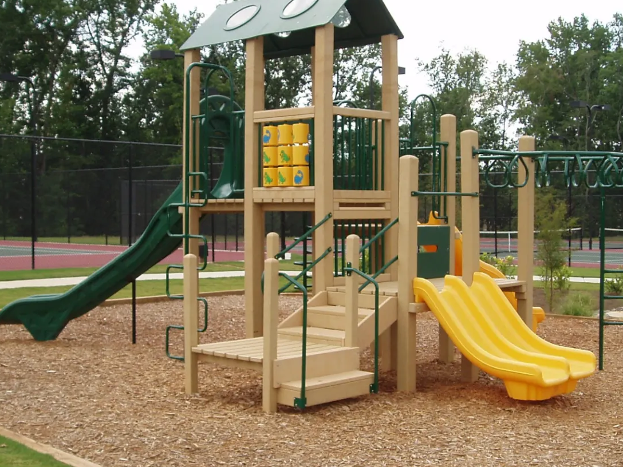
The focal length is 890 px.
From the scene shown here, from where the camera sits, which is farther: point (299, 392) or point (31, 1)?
point (31, 1)

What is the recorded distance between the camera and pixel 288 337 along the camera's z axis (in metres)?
8.39

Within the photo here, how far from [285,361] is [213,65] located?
4.35 metres

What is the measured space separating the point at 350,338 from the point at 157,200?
25457mm

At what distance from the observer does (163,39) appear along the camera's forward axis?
5361 centimetres

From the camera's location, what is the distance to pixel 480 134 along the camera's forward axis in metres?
63.2

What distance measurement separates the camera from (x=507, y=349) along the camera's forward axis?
794cm

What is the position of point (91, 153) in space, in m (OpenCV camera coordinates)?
(-12.12, -4.39, 49.67)

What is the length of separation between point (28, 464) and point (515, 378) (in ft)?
13.1

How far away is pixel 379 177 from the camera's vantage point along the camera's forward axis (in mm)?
9456

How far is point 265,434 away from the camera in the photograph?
6525mm

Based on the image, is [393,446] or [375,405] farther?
[375,405]

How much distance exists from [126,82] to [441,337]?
46.7 metres

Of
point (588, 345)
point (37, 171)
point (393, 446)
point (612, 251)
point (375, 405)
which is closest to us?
point (393, 446)

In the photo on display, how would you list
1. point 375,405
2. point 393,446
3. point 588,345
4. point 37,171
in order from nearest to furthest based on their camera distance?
1. point 393,446
2. point 375,405
3. point 588,345
4. point 37,171

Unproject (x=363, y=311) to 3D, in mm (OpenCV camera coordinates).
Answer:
(493, 735, 8366)

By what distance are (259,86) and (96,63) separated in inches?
1841

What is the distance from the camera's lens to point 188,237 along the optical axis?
9650 millimetres

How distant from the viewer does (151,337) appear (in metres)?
11.4

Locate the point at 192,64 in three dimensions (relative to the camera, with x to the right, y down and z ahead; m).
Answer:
(-1.35, -1.91, 10.22)

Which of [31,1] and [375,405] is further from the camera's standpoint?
[31,1]

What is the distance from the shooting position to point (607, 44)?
2583 inches

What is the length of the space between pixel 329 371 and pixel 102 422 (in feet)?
6.38
